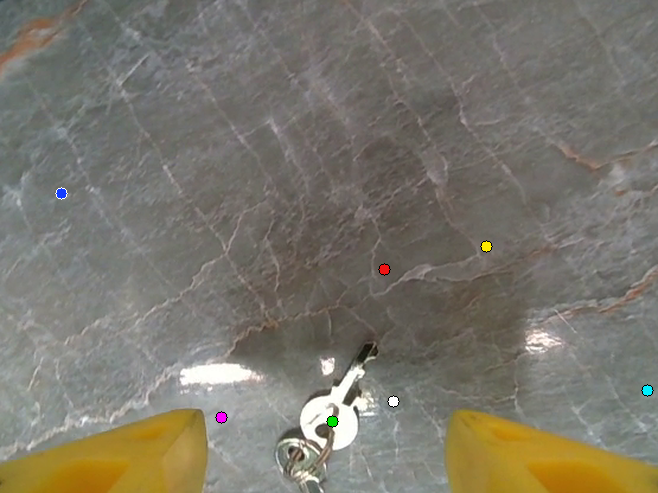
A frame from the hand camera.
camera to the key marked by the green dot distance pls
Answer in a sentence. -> Along the camera's viewing axis, the key marked by the green dot is 11.3 cm out.
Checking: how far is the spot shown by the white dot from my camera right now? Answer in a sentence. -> The spot shown by the white dot is at a depth of 11.0 cm.
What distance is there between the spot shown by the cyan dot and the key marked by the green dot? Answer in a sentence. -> Going straight from the spot shown by the cyan dot to the key marked by the green dot covers 7.1 cm.
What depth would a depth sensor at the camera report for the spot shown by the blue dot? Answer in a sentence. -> The picture puts the spot shown by the blue dot at a depth of 11.1 cm.
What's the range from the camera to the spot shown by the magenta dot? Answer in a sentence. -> Measured from the camera, the spot shown by the magenta dot is 11.8 cm away.
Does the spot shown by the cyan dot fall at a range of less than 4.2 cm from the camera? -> Nope
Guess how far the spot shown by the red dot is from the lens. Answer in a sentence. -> In camera coordinates, the spot shown by the red dot has a depth of 10.3 cm.
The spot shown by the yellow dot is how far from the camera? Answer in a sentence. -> The camera is separated from the spot shown by the yellow dot by 9.9 cm.
